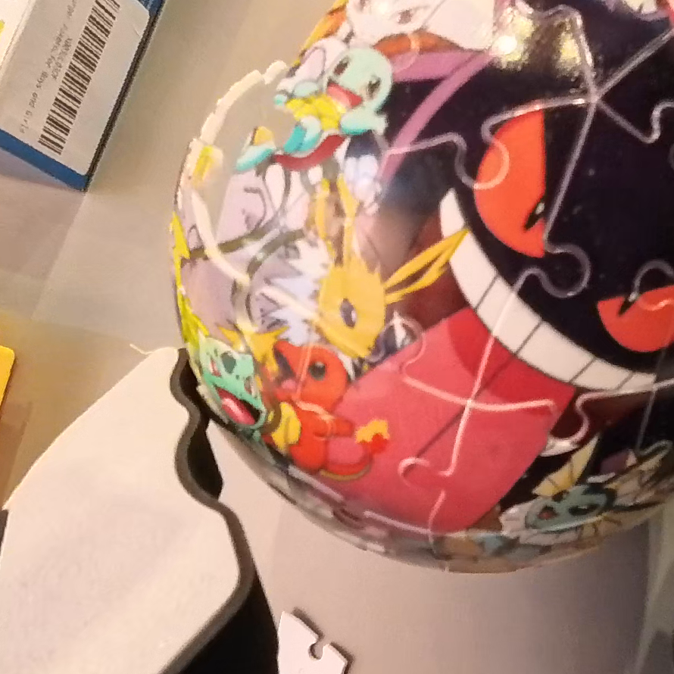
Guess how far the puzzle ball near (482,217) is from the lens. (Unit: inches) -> 3 in.
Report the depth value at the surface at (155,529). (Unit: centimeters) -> The depth is 8 cm.
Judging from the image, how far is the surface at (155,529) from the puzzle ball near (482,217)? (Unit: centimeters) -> Somewhere around 6 cm.
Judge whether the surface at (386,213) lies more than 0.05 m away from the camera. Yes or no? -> Yes.
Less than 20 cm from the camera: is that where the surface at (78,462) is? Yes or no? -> Yes.
